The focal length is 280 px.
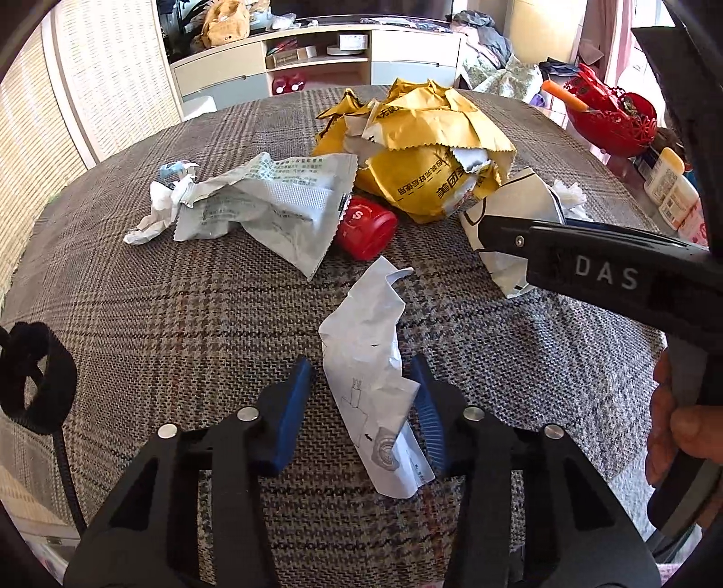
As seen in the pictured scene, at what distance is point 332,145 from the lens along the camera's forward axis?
145 mm

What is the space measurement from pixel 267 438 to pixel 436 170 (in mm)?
144

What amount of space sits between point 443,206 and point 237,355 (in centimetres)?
14.5

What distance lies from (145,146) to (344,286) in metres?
0.417

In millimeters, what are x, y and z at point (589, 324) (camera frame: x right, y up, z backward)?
(145, -21, -133)

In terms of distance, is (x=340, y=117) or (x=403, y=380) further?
(x=340, y=117)

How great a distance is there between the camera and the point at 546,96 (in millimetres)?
973

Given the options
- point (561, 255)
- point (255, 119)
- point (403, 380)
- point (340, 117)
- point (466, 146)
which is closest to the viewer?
point (561, 255)

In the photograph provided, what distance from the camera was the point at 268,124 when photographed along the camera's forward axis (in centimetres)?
27.0

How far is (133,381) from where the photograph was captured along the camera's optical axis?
0.373ft

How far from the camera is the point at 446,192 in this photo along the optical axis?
0.152 metres

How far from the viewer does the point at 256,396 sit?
11.6 centimetres

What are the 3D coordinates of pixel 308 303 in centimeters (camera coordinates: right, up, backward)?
(-2.8, -0.6, -14.3)

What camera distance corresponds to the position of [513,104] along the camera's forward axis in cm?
35.6

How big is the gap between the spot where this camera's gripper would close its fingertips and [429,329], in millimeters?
38

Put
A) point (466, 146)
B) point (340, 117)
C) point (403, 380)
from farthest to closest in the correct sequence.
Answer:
point (340, 117), point (466, 146), point (403, 380)

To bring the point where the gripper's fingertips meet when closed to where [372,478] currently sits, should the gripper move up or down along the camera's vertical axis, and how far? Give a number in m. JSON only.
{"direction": "down", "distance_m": 0.039}

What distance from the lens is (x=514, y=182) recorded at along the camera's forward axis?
13.7cm

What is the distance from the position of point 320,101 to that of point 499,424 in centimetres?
39.0

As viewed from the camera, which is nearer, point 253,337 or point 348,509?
point 348,509

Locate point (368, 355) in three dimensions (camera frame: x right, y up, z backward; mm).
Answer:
(2, -25, -106)

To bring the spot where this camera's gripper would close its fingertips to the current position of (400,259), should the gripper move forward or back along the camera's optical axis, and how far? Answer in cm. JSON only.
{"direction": "forward", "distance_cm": 2.8}

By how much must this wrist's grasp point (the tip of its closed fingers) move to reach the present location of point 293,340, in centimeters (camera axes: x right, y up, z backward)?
(-3.3, 1.1, -0.1)

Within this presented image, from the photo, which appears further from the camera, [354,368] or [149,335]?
[149,335]

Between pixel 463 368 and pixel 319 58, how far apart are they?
59.68 inches

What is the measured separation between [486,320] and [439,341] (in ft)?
0.099

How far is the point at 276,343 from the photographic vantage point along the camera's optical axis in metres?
0.131
